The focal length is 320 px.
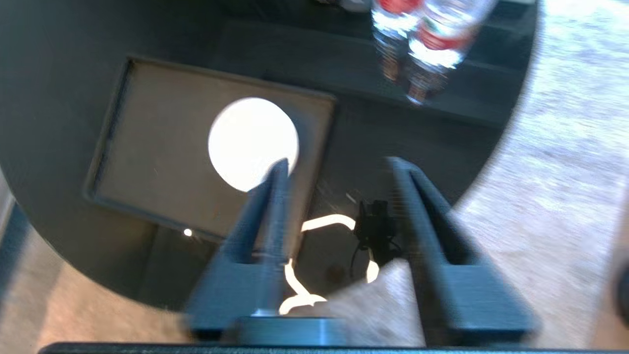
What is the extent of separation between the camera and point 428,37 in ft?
1.199

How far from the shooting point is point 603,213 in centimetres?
75.8

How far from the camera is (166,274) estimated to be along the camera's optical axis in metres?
0.480

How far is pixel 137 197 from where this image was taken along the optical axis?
505 millimetres

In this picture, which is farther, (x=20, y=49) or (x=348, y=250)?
(x=20, y=49)

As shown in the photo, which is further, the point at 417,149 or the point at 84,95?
the point at 84,95

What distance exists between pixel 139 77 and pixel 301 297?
44.7 centimetres

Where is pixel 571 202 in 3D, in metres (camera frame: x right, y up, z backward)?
(0.633, -0.066, -0.773)

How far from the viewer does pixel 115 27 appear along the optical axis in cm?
56.5

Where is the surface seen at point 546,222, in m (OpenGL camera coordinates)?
(0.572, -0.115, -0.778)

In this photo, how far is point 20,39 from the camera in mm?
590

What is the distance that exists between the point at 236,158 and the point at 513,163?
2.359 ft

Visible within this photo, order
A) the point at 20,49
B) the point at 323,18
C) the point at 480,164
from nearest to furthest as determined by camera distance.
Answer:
the point at 480,164, the point at 323,18, the point at 20,49

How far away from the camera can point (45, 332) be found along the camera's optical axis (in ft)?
3.450

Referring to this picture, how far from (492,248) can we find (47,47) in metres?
1.052

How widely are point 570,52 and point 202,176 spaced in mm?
956

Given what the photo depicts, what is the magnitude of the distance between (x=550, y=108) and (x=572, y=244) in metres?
0.345

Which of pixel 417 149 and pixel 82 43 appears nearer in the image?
pixel 417 149

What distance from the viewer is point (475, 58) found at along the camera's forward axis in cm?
43.5

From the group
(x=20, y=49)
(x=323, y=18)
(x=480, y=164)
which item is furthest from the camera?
(x=20, y=49)

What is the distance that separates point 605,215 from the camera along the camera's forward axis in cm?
75.7

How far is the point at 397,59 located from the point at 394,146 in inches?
5.10

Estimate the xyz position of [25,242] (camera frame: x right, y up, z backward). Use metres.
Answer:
(-1.036, -0.236, -1.123)
